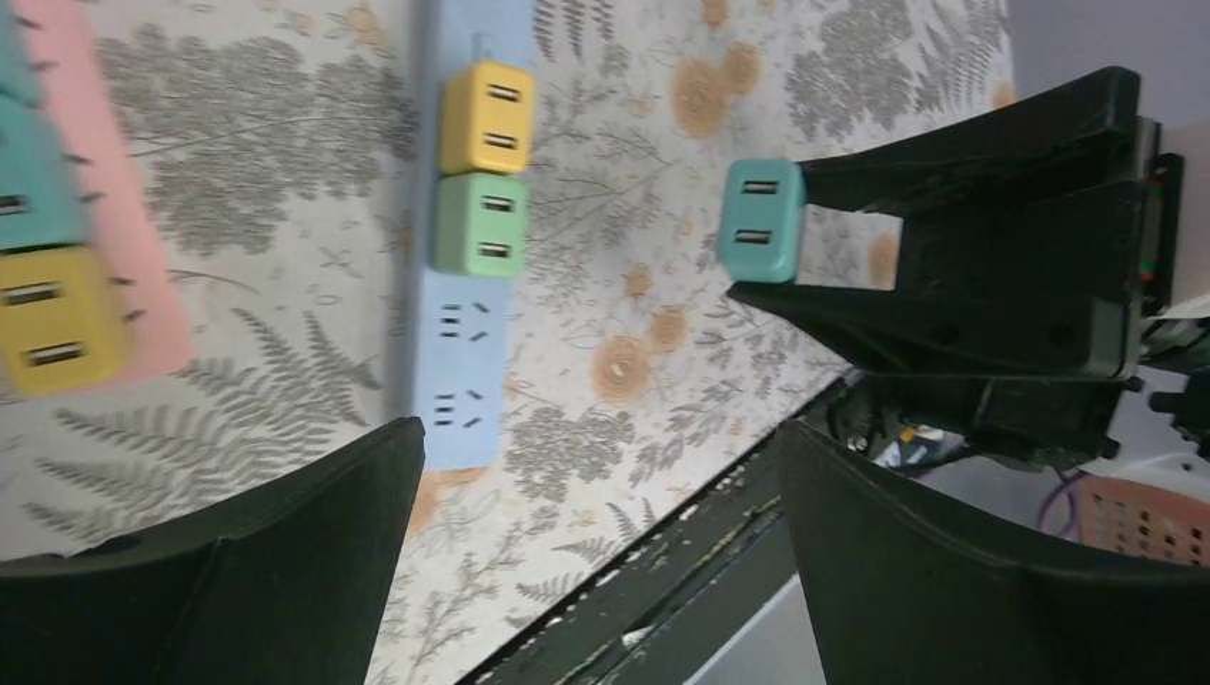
Query: Trimming a strip off just one side edge, which side, right or left, would you crop to cut out the light blue power strip at (477, 29) but keep the pink power strip at (77, 107)?
Result: right
Query: If you packed items into a bag while scanning the picture left to right, would the teal plug at (766, 189) go in after the yellow plug at (490, 92)?
Result: yes
Query: Mirror the photo across its vertical centre line. From the light blue power strip at (477, 29), which way is the pink power strip at (77, 107) now, right or left?
Result: right
Query: To slide the yellow plug at (490, 92) away from the teal plug at (766, 189), which way do I push it, right or left, from the camera's view?
Result: left
